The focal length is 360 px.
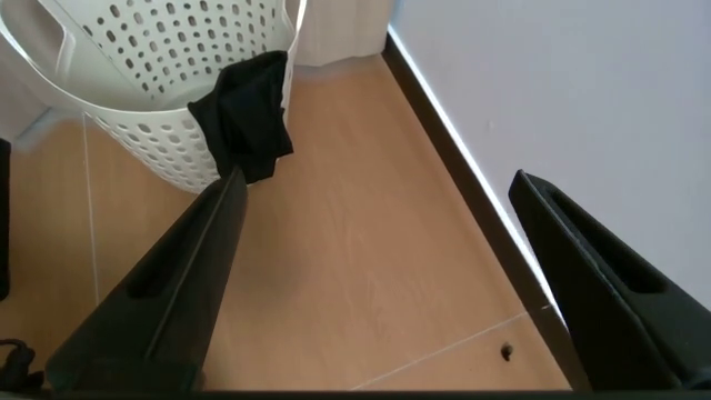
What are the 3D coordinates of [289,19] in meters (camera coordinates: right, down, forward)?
(-0.124, -0.338, 0.679)

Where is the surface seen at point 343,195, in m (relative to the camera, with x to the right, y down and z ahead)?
(-0.026, -0.010, 0.862)

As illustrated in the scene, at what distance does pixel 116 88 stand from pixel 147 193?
23.3cm

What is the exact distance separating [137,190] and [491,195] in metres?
0.793

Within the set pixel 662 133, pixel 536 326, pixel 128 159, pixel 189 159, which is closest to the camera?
pixel 662 133

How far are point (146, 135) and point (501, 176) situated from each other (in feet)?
2.164

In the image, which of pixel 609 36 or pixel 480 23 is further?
pixel 480 23

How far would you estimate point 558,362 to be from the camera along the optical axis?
72.3 centimetres

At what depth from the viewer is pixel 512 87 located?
0.641 meters

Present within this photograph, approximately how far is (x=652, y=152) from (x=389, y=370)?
0.548 metres

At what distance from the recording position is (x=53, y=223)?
767 mm

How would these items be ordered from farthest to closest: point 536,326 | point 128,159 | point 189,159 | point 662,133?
1. point 128,159
2. point 536,326
3. point 189,159
4. point 662,133

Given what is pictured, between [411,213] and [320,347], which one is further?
[411,213]

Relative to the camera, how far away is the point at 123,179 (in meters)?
0.832

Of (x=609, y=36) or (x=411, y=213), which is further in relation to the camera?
(x=411, y=213)

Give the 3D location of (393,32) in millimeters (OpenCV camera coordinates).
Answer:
(105, -452, 983)

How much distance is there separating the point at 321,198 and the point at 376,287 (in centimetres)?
24.0

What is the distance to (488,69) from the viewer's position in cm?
68.7

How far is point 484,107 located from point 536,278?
0.356 m

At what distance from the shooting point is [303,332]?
0.709 metres

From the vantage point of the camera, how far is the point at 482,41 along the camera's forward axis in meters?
0.678

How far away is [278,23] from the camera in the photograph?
0.725m

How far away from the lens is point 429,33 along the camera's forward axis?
83.3cm
